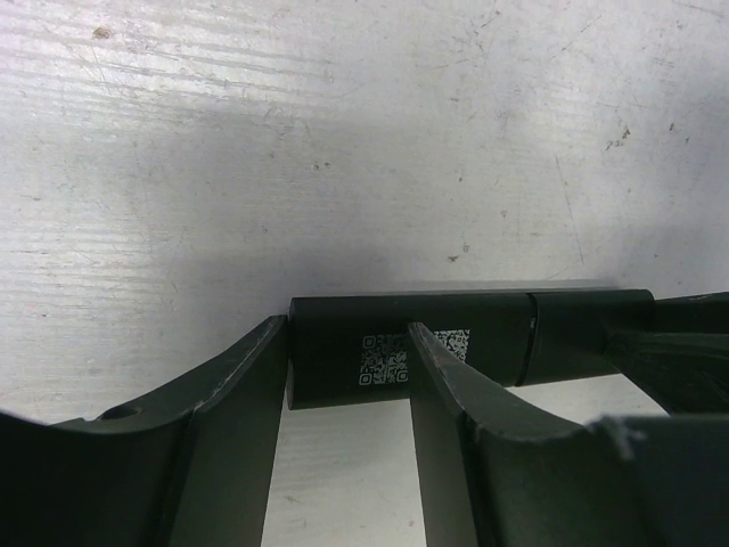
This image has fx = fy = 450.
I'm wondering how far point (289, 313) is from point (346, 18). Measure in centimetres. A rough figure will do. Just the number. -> 9
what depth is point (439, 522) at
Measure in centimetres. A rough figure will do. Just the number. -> 8
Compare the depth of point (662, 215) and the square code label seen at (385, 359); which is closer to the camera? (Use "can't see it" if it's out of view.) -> square code label seen at (385, 359)
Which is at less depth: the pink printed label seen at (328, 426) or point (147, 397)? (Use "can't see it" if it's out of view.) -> can't see it
